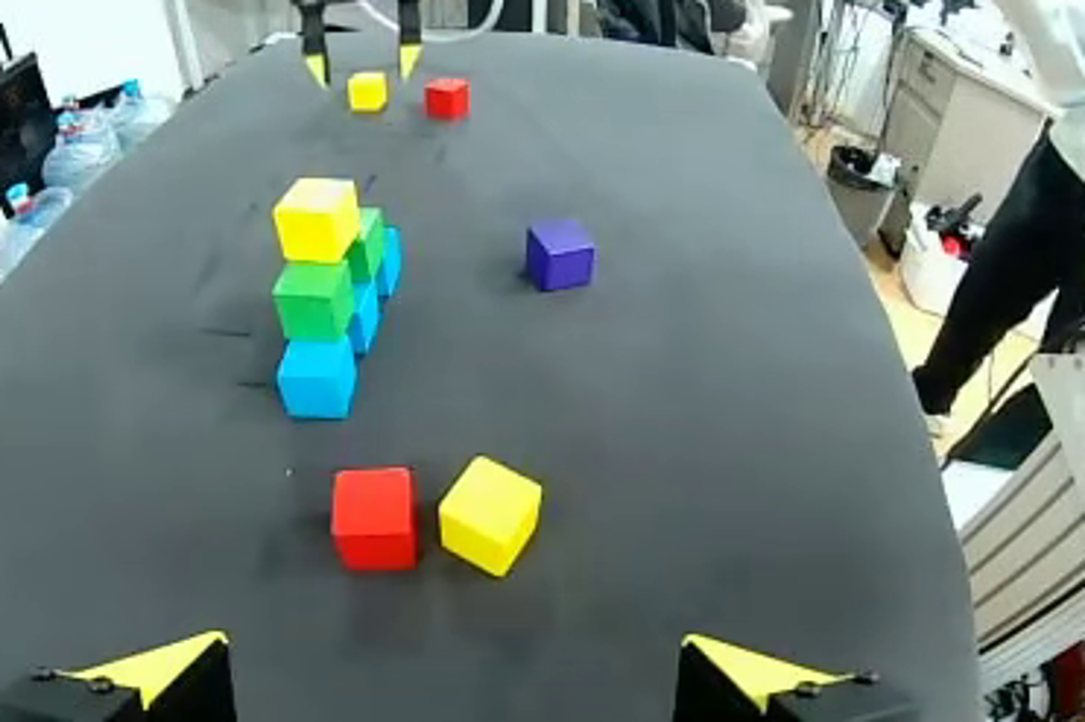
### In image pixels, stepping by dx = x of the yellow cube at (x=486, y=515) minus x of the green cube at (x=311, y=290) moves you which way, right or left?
right

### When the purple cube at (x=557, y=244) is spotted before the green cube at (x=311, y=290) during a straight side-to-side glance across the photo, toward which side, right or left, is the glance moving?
left

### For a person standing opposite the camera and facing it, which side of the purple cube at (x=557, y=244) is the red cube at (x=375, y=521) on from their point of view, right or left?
right

